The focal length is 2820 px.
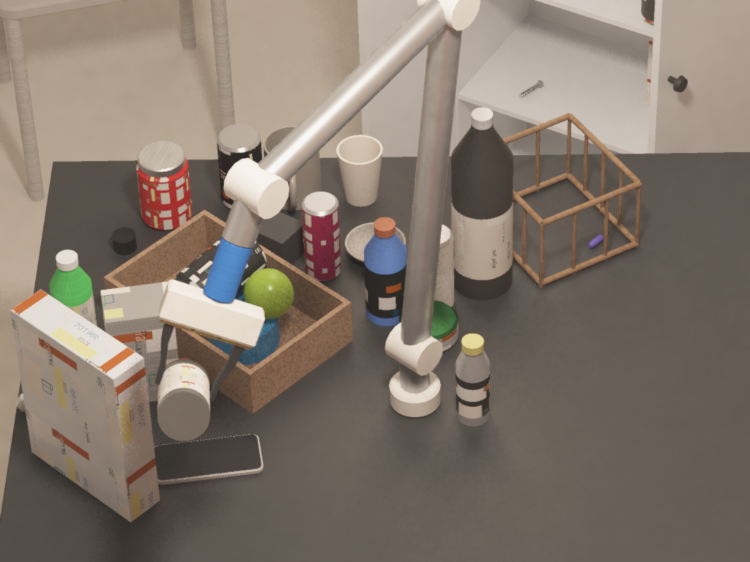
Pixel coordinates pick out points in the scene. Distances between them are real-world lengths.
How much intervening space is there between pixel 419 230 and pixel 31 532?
25.90 inches

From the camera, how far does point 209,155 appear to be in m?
5.479

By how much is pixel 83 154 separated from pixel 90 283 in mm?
1553

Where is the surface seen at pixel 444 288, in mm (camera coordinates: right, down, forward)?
(100, 11, 4044)

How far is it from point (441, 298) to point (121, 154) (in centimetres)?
157.6

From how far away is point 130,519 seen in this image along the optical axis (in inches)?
148.97

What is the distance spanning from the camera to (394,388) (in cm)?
391.5

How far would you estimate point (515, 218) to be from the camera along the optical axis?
4229mm

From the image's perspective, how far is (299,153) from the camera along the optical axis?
3439 mm

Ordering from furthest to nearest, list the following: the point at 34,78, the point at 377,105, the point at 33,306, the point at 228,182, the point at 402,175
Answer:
the point at 34,78, the point at 377,105, the point at 402,175, the point at 33,306, the point at 228,182

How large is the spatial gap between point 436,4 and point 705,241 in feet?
2.707

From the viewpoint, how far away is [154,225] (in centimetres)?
422.0

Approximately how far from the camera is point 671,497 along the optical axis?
12.450 feet

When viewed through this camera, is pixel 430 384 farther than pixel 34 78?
No

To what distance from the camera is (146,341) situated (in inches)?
152.74

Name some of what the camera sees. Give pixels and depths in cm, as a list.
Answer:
- bottle [184,400]: 342.5 cm
- phone [208,459]: 386.0 cm

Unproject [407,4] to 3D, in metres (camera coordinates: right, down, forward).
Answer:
(0.056, -0.475, 4.843)

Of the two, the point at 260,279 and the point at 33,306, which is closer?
the point at 33,306
